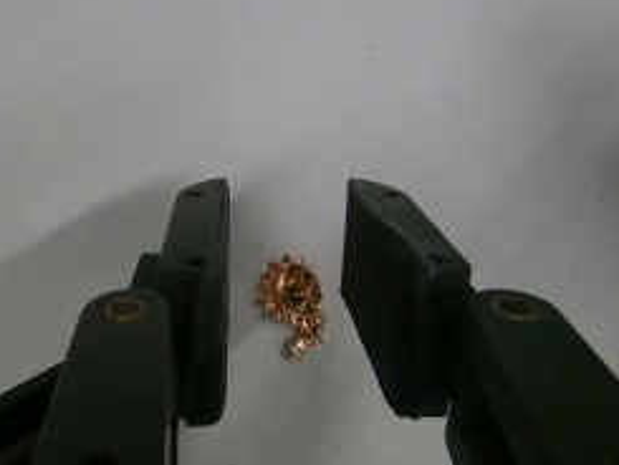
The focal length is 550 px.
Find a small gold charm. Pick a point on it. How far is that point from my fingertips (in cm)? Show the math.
Where the fingertips would meet: at (297, 259), depth ≈ 11.4 cm
Small gold charm: at (291, 304), depth ≈ 11.6 cm
Forward = object depth - fingertip depth = 11.6 - 11.4 = 0.2 cm
Right of the fingertips ≈ -0.1 cm
Down from the fingertips ≈ 1.0 cm
Distance = √(forward² + right² + down²) = √(0.2² + (-0.1)² + 1.0²) = 1.0 cm
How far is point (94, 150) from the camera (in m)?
0.105
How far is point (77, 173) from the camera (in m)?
0.103
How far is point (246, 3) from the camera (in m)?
0.128
